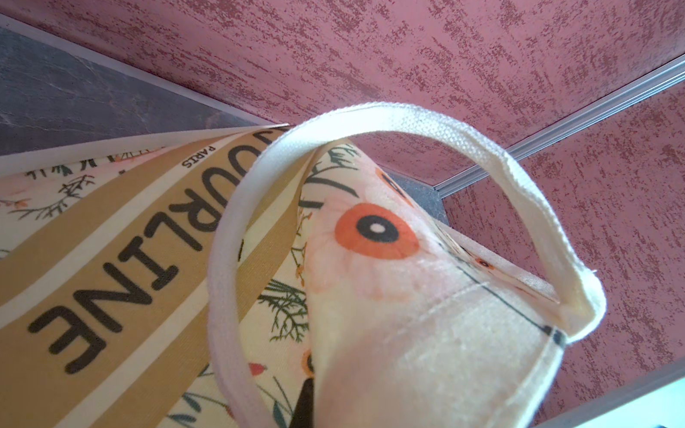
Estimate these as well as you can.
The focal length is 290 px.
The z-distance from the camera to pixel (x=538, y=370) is 7.3 centimetres.
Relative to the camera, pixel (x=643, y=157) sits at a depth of 64.9 centimetres.
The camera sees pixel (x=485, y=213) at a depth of 84.6 centimetres.
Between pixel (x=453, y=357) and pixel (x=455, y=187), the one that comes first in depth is pixel (x=453, y=357).
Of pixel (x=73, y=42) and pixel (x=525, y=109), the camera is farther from pixel (x=525, y=109).
